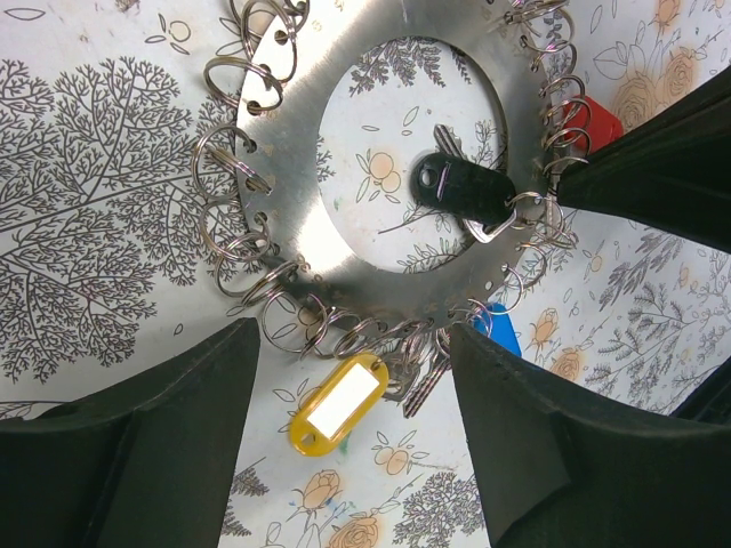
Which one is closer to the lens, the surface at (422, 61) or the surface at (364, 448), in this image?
the surface at (422, 61)

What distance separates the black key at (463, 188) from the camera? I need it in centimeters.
17.6 centimeters

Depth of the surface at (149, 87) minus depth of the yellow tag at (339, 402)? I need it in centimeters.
-5.5 centimeters

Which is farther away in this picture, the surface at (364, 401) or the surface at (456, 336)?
the surface at (364, 401)

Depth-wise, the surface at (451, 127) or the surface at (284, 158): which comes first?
the surface at (284, 158)

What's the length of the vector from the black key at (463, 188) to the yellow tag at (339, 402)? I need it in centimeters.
9.8 centimeters

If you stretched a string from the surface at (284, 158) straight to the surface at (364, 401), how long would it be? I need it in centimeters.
10.1 centimeters

